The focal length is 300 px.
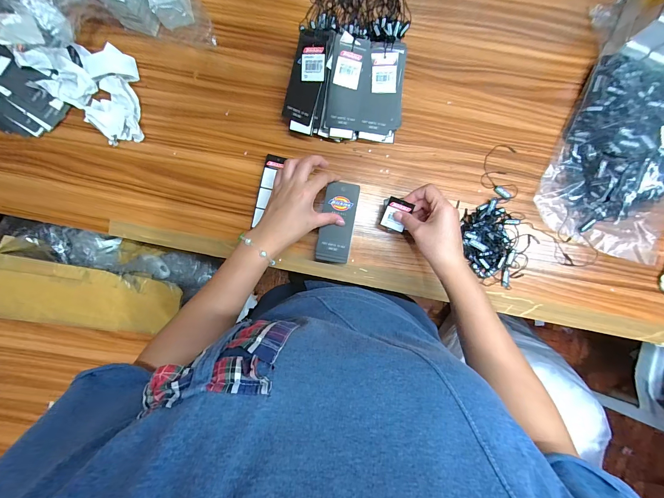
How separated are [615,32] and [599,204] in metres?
0.266

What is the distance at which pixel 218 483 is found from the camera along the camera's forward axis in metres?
0.142

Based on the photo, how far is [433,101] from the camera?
477 mm

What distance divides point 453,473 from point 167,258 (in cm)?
61.7

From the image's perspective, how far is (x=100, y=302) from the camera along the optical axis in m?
0.487

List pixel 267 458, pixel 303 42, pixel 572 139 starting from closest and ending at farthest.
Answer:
pixel 267 458, pixel 303 42, pixel 572 139

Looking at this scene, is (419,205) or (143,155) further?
(143,155)

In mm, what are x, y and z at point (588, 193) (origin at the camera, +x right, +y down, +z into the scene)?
(389, -85, 451)

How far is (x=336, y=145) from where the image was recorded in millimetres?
483

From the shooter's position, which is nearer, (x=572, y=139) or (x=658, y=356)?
(x=572, y=139)

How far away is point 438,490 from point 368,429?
0.046 metres

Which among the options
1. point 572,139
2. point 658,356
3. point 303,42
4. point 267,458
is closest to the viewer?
point 267,458

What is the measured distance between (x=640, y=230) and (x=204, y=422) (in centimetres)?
61.9

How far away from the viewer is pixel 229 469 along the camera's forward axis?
0.486 feet

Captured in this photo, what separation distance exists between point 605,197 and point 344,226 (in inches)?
15.25

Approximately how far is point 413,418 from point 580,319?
0.460 m

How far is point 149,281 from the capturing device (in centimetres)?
49.7

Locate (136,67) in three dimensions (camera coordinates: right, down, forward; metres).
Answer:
(-0.320, -0.297, 0.486)

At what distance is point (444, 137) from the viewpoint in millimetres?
483

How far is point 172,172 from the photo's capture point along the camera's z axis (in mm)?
498

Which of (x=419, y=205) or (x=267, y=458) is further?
(x=419, y=205)

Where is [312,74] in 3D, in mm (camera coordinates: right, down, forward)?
(-28, -248, 423)

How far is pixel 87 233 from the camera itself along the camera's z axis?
55.9cm
